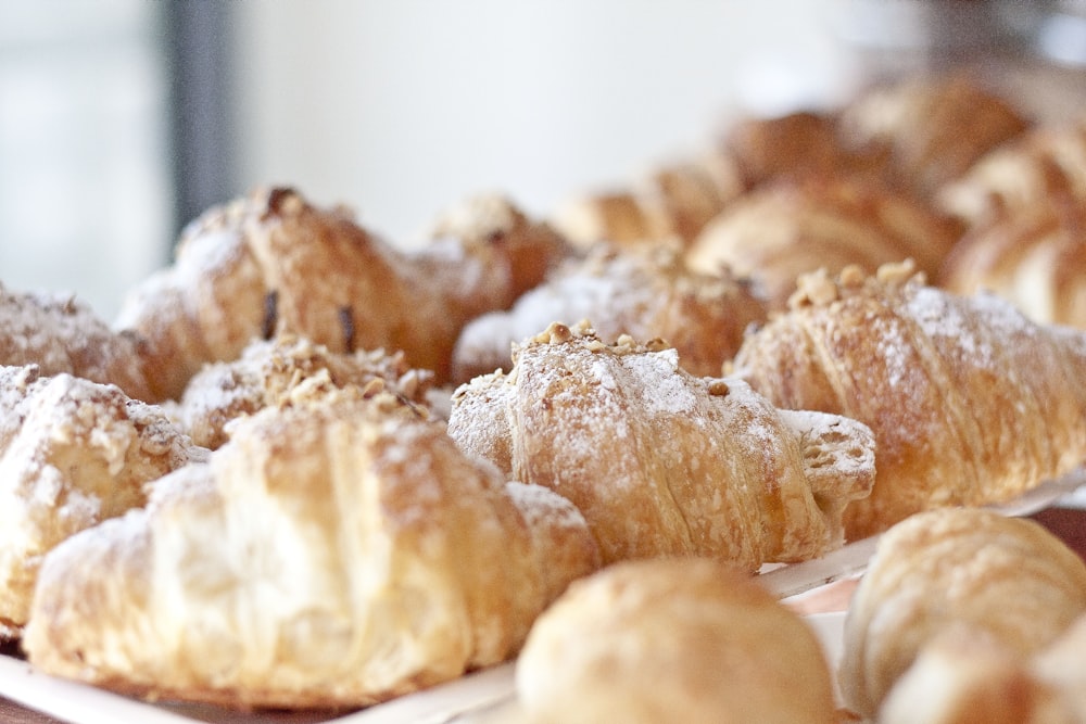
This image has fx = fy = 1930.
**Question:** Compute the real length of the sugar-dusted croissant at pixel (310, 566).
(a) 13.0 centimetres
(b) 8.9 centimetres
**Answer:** (a)

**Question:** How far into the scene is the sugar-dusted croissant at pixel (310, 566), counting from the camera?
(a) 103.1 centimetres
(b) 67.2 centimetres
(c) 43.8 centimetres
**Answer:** (c)

